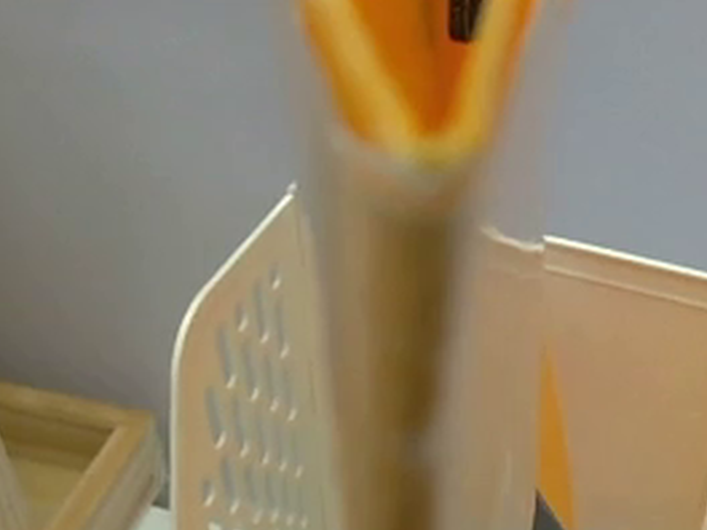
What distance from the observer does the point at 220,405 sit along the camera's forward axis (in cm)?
34.2

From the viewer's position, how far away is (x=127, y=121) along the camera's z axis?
1.609 feet

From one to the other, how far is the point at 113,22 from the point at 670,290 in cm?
26.3

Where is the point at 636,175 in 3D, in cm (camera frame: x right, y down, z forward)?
(10.9, -3.4, 40.2)

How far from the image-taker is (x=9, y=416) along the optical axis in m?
0.619

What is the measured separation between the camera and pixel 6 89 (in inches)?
20.08

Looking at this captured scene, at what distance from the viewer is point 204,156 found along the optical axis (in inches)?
18.99

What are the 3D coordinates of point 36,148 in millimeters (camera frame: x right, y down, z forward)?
(-147, -53, 524)

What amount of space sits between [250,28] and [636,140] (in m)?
0.158

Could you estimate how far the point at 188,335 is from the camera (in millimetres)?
317

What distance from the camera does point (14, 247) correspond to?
574 mm

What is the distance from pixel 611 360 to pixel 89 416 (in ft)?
1.146

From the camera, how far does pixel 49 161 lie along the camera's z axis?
52.5cm

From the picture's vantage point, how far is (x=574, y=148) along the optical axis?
40.8 centimetres

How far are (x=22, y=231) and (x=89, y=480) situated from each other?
133 millimetres

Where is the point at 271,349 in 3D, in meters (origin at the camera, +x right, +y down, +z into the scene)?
(-0.027, 0.029, 0.358)
